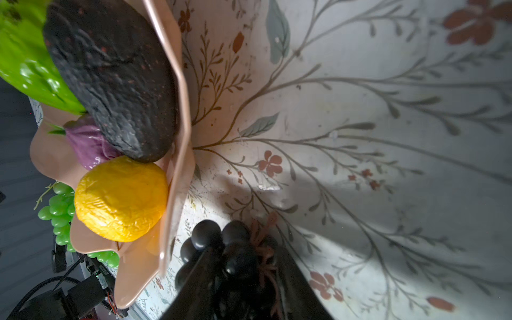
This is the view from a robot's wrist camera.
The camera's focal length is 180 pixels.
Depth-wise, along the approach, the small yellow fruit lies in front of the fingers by 0.024 m.
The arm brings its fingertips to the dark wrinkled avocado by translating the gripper 0.070 m to the left, 0.092 m up and 0.037 m forward.
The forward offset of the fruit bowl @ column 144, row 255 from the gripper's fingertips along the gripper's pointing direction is 0.022 m.
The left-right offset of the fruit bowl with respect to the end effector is 0.074 m to the left.
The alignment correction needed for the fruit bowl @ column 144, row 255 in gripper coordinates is 0.074 m to the left and 0.027 m down.
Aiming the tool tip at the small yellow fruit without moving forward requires 0.076 m to the left and 0.023 m up.
